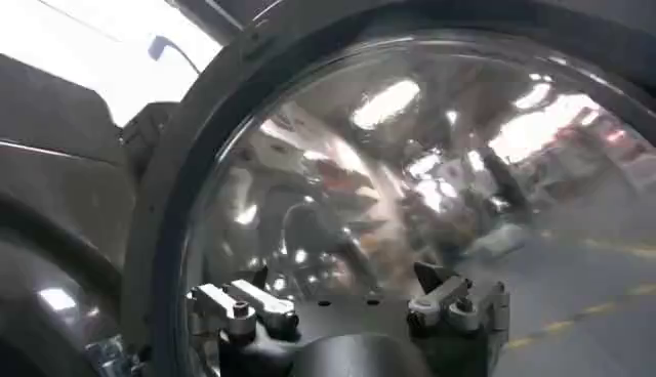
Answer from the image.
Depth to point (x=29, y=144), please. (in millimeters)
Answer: That's 385 mm.
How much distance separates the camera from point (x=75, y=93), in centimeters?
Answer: Roughly 47.8 cm.
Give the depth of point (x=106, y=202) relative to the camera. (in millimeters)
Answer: Its depth is about 428 mm.
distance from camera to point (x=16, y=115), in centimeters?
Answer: I'd say 39.0 cm.
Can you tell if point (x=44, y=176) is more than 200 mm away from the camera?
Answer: yes
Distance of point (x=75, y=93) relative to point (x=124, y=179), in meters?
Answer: About 0.143 m.
